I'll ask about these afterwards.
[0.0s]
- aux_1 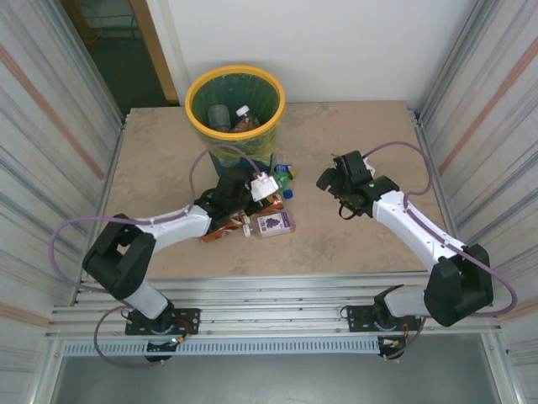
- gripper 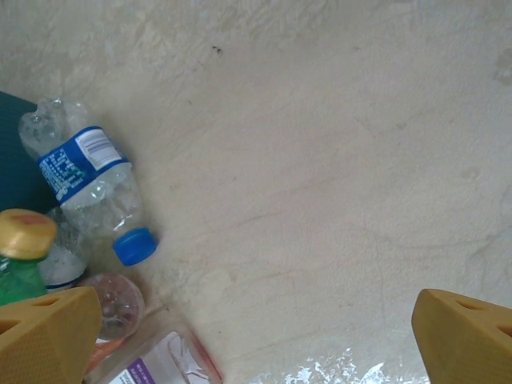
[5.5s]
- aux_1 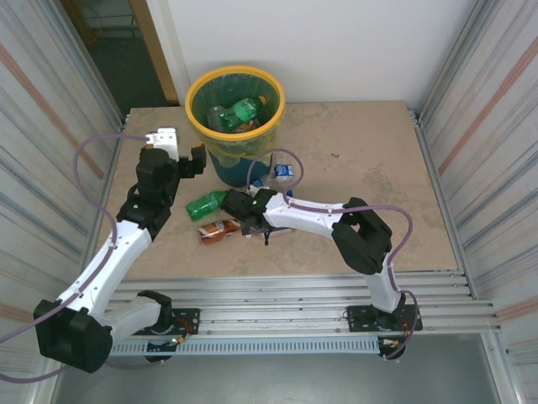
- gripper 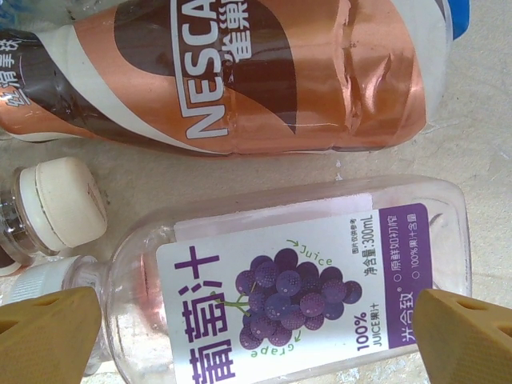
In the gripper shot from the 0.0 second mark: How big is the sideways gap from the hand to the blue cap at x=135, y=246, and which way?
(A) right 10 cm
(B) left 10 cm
B
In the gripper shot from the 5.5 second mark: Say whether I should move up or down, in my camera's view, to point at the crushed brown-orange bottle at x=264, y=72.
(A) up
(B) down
A
